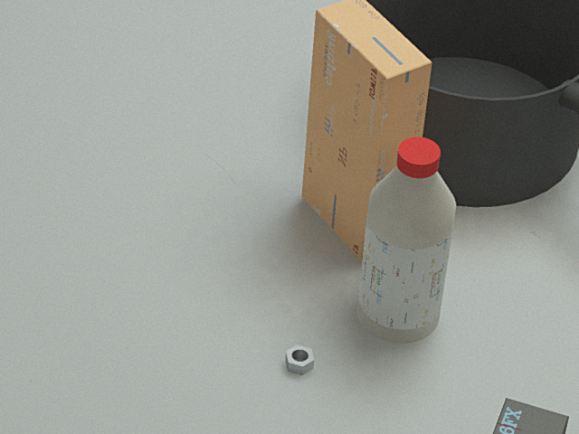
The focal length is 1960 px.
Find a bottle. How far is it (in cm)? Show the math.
Pixel: (406, 247)
Edges: (366, 234), (450, 246)
Size in the image = √((450 − 366)² + (246 − 234)²) = 85 px
True size ≈ 6.2 cm
Distance = focal length × true size ÷ size in the image = 1960 × 6.2 ÷ 85 = 143.0 cm
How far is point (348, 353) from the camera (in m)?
1.464
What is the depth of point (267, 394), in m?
1.429
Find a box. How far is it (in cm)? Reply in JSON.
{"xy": [358, 112], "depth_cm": 145.7}
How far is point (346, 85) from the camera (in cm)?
145.8
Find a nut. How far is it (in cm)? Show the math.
Pixel: (299, 354)
Edges: (285, 359), (313, 359)
Size in the image = 313 − 285 = 28 px
True size ≈ 2.1 cm
Distance = focal length × true size ÷ size in the image = 1960 × 2.1 ÷ 28 = 147.0 cm
